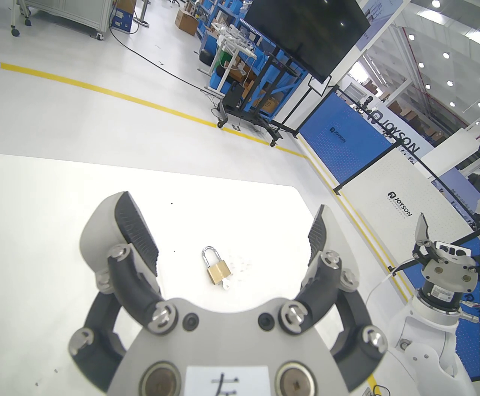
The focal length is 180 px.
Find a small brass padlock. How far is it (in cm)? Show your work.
Location: (219, 271)
Edges: (206, 246), (227, 289)
Size in pixels = sqrt((227 - 206)^2 + (289 - 246)^2) = 48 px
Real size ≈ 9.7 cm
Depth = focal length * real size / size in pixels = 180 * 9.7 / 48 = 36.4 cm
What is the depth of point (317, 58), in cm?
199.3
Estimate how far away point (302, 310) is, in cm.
6.0
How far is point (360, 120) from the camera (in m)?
2.825
